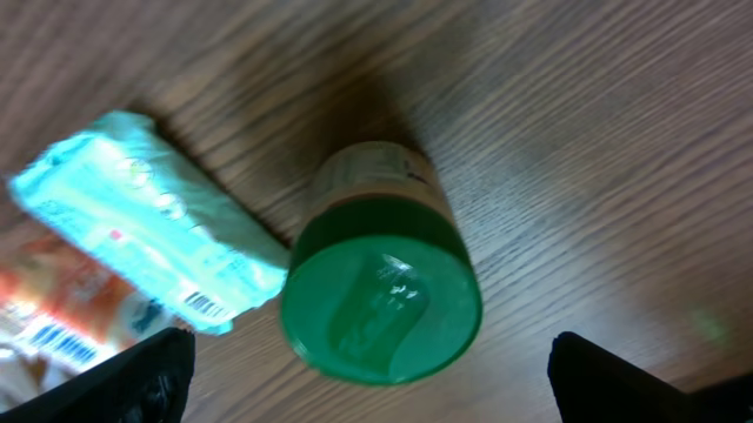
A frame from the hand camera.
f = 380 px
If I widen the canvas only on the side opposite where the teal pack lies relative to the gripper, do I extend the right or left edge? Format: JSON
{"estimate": "right"}

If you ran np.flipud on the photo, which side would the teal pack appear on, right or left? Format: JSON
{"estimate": "left"}

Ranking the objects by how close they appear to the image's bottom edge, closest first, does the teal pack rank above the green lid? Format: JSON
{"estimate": "no"}

